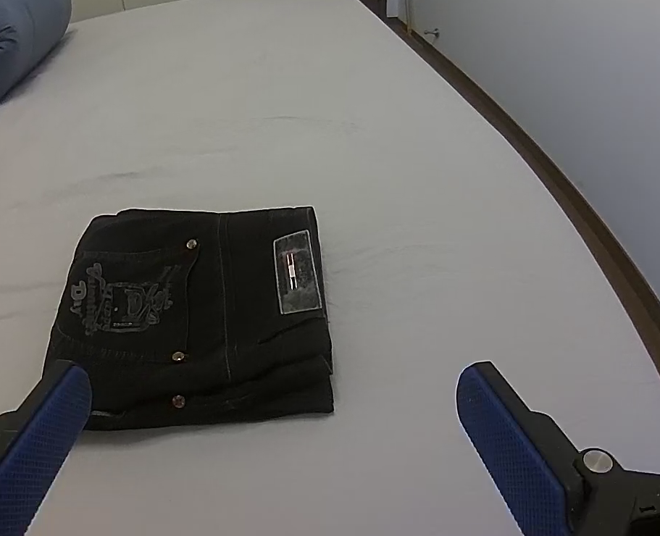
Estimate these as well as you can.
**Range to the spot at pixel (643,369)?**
The scene depth at the spot at pixel (643,369) is 35.3 cm.

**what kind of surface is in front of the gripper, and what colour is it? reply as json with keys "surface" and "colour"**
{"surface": "bed with a sheet", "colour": "white"}

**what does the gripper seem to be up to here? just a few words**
folding or handling clothes

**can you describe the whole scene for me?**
a folded black garment with metal studs, a patch and a printed or stitched design lies on a wide white surface that looks like a bed with a sheet. two blue and black gripper fingers reach in from the bottom corners. there's a pale wall with a dark strip of floor on the right, and part of a blue-grey padded item at the top left.

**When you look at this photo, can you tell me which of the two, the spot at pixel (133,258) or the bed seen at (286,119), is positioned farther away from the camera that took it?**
Of the spot at pixel (133,258) and the bed seen at (286,119), the one with the larger depth is the bed seen at (286,119).

